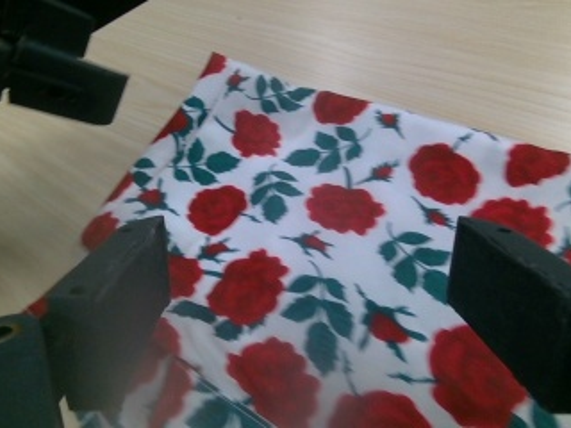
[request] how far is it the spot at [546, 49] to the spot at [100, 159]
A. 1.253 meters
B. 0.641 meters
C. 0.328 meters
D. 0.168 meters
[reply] C.
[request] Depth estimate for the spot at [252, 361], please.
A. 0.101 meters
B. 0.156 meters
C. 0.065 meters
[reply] B.
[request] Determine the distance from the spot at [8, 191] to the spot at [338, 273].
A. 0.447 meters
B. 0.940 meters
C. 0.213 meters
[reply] C.
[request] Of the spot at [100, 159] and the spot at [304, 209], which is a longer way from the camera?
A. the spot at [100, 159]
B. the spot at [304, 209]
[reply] A.
